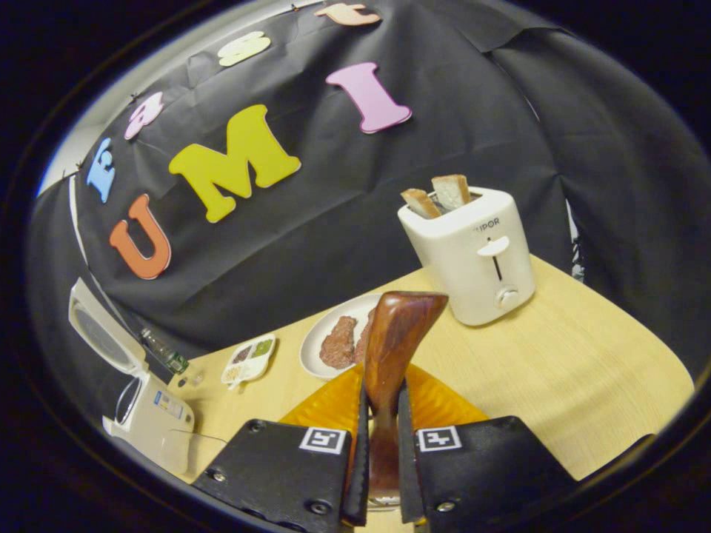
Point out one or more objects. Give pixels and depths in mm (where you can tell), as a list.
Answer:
- white toaster (475, 252): 219 mm
- dark wooden spoon (400, 322): 86 mm
- bottle (164, 352)
- small divided dish (247, 353): 490 mm

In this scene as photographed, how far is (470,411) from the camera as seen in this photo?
0.07m

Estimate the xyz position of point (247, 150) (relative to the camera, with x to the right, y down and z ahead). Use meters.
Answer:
(-0.328, -0.388, 0.573)

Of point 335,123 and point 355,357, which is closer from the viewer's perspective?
point 355,357

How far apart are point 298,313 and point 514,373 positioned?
0.72m

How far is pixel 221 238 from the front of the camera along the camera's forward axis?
0.69 m

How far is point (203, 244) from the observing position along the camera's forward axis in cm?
68.0

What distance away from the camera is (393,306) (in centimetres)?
8.7

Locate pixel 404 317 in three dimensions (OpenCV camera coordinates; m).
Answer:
(0.018, 0.022, 0.086)

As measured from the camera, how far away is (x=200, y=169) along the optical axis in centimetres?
57.0

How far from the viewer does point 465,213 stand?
0.22m

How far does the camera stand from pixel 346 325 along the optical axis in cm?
41.6

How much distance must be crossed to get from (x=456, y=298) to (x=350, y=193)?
0.50 metres

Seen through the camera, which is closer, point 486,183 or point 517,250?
point 517,250

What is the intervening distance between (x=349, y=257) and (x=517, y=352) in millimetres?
578

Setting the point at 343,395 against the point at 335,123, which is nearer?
the point at 343,395

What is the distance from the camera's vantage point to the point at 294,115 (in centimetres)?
53.5

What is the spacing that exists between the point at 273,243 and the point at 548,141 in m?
0.94
